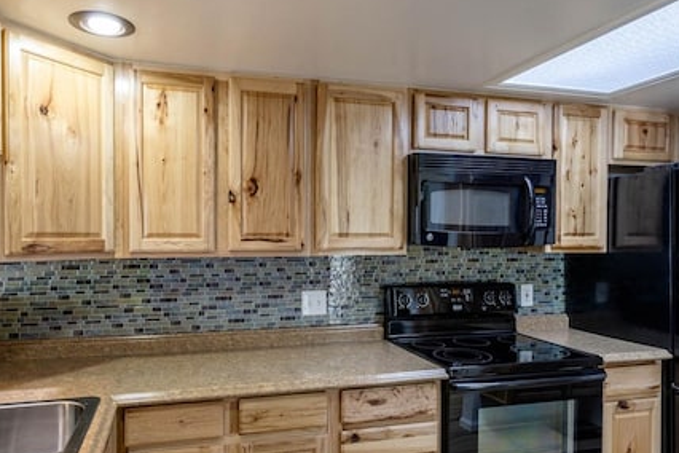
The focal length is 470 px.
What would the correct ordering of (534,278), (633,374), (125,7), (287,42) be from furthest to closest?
1. (534,278)
2. (633,374)
3. (287,42)
4. (125,7)

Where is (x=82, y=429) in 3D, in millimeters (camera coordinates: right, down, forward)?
(-707, 558, 1231)

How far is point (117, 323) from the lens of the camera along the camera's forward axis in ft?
6.61

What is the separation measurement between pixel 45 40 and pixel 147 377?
1.25 metres

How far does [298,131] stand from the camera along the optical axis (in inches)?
81.8

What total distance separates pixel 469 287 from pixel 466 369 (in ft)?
2.24

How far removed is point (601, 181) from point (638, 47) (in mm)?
851

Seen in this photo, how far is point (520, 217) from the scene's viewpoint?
2322mm

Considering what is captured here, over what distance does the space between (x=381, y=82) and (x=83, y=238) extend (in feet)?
4.65

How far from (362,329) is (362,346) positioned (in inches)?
5.2

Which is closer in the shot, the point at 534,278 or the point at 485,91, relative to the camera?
the point at 485,91

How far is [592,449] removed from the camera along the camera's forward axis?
2126 millimetres

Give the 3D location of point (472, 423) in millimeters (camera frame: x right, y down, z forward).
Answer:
(530, 794, 1927)

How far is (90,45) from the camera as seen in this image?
1.68m

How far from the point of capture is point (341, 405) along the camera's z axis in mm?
1802

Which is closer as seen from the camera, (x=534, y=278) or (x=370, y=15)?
(x=370, y=15)

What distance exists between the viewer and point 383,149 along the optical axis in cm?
220

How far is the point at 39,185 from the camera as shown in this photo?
1.56 metres

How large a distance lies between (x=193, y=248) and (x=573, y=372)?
1.69m

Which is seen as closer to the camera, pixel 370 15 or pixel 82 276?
pixel 370 15

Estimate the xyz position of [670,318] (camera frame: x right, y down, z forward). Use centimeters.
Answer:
(150, 42, 227)

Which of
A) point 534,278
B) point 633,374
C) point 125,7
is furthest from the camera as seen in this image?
point 534,278

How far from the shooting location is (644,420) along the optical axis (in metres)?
2.28
